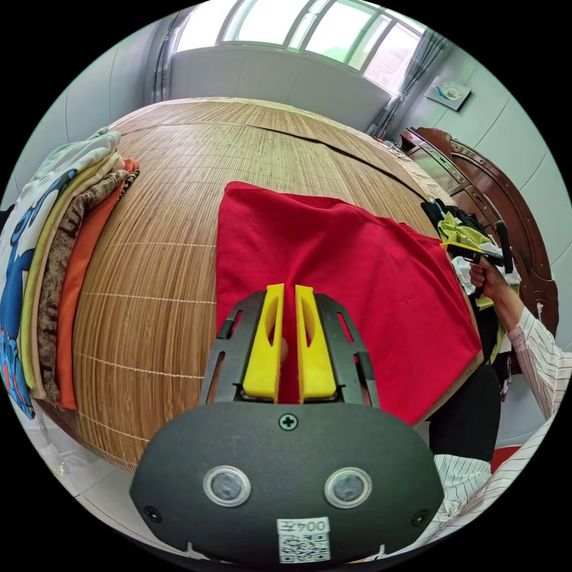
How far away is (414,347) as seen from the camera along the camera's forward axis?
271mm

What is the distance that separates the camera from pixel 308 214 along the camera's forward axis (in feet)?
0.956

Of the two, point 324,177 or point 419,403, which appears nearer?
point 419,403

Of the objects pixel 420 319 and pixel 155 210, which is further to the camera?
pixel 420 319

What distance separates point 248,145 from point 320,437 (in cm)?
68.5

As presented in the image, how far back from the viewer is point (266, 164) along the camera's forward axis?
15.77 inches

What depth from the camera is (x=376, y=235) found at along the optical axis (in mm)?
378

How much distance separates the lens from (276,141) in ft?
1.643

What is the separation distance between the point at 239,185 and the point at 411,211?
77.5cm

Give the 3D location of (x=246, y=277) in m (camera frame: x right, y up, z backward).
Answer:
(-0.055, 0.018, -0.222)

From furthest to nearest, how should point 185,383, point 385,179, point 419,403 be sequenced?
point 385,179
point 419,403
point 185,383

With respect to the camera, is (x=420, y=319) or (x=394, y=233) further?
(x=394, y=233)

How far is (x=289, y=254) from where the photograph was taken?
267 millimetres

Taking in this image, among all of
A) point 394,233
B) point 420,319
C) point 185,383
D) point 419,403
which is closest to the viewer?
point 185,383

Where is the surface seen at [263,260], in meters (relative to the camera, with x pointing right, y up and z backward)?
(-0.036, 0.045, -0.243)

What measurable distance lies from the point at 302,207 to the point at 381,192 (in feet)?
1.726

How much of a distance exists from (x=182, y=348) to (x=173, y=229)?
0.199m

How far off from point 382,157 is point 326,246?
1.414m

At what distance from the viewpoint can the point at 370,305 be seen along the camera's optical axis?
0.279 meters

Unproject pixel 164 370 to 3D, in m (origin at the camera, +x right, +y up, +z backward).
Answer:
(-0.151, -0.098, -0.159)

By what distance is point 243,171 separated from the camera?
1.172 ft

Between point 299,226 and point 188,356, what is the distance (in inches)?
10.49

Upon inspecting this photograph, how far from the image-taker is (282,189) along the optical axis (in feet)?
1.195
